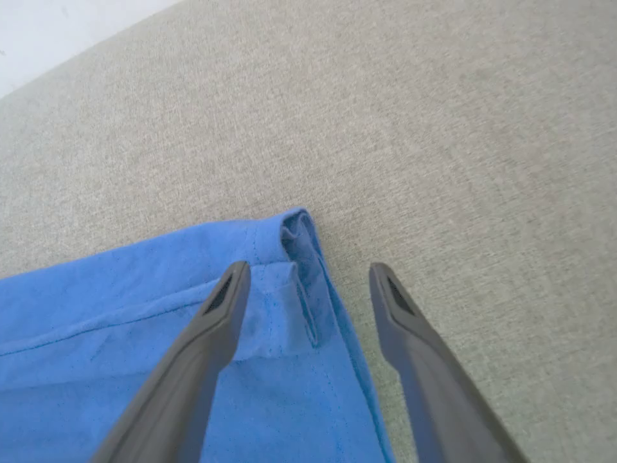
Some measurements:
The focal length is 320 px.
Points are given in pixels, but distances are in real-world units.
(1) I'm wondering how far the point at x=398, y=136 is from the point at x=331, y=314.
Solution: Approximately 10.0 cm
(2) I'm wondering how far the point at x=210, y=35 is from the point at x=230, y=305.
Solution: Approximately 25.0 cm
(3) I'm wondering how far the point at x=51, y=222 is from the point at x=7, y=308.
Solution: Approximately 5.9 cm
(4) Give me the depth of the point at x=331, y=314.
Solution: Approximately 13.7 cm
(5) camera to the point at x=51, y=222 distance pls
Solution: Approximately 20.5 cm
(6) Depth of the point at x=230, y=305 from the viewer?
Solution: Approximately 8.4 cm
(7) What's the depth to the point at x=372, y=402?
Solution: Approximately 12.6 cm
